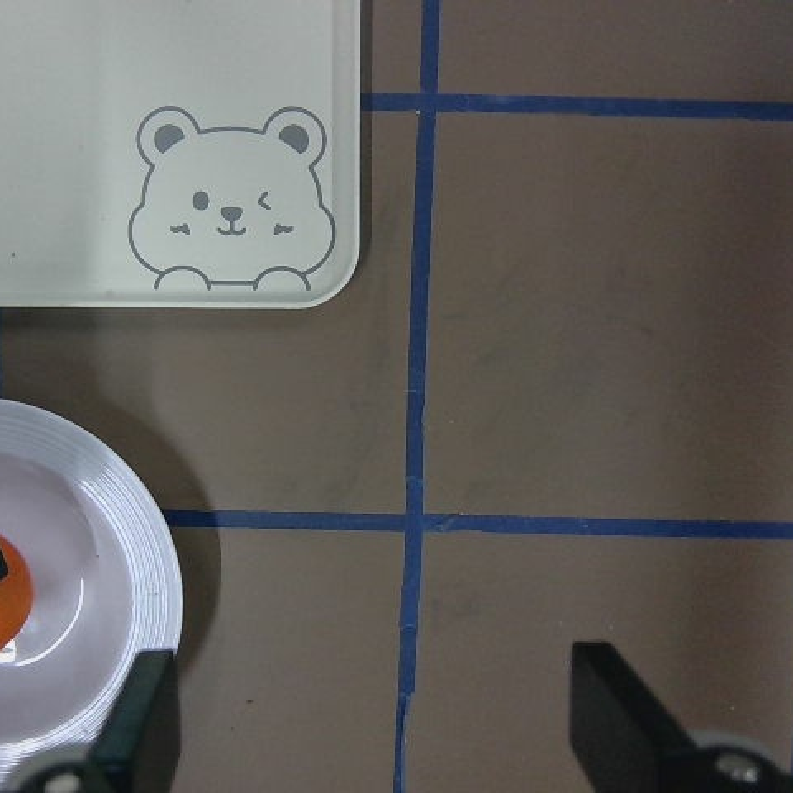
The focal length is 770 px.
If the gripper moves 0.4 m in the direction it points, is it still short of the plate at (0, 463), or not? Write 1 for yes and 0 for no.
0
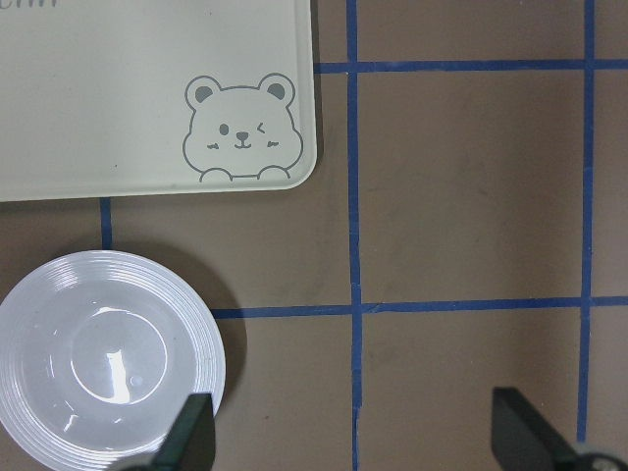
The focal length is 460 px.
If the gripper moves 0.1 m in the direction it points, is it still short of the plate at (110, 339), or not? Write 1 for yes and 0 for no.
1
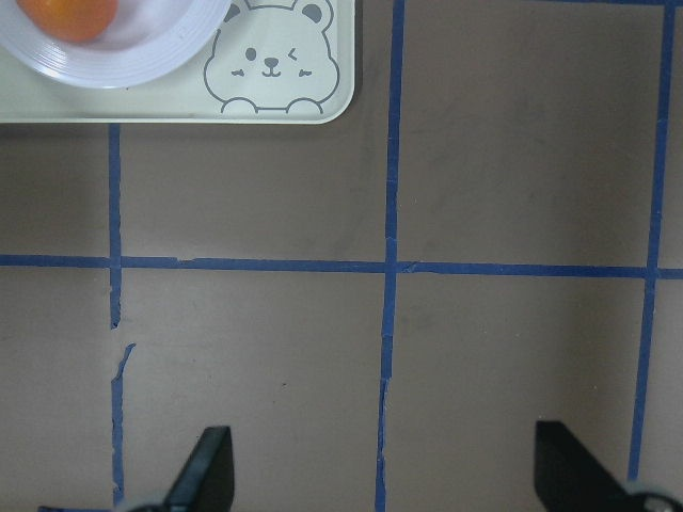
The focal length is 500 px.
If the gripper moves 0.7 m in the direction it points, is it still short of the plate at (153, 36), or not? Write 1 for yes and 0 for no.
0
